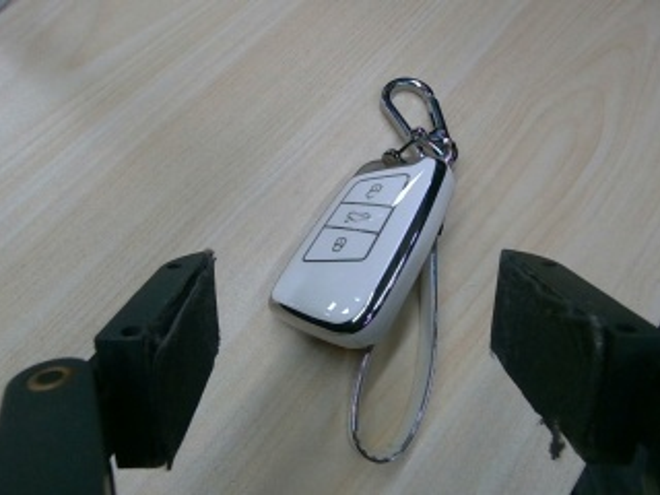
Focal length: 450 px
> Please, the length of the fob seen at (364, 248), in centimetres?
about 6.3 centimetres
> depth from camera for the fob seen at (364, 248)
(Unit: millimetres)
about 135 millimetres
